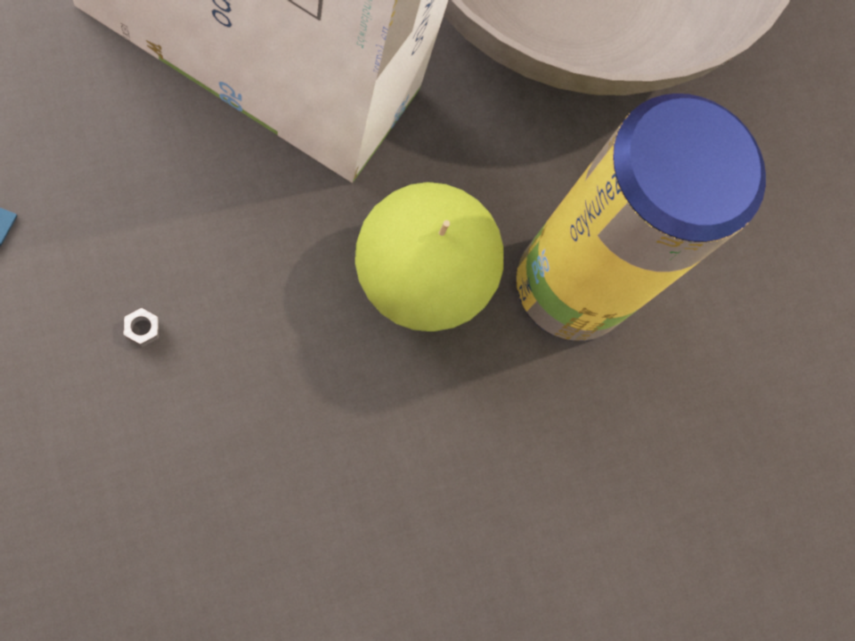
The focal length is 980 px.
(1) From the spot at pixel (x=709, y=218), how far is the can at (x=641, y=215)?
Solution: 0.022 metres
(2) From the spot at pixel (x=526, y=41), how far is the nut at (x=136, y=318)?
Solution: 0.224 metres
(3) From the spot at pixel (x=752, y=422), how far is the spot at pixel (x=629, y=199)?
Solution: 0.173 metres
